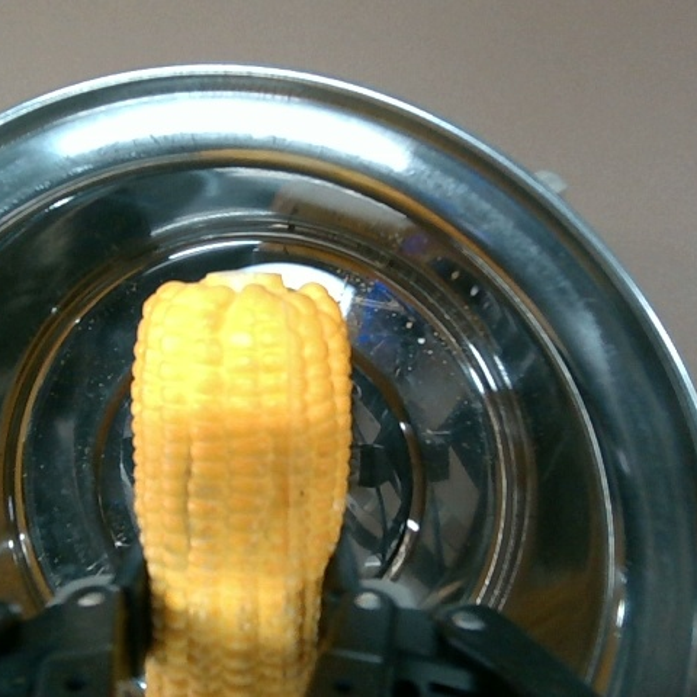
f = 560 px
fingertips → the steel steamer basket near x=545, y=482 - 9.4 centimetres.
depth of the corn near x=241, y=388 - 11.4 centimetres.
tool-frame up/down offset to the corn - Up: 5.8 centimetres.
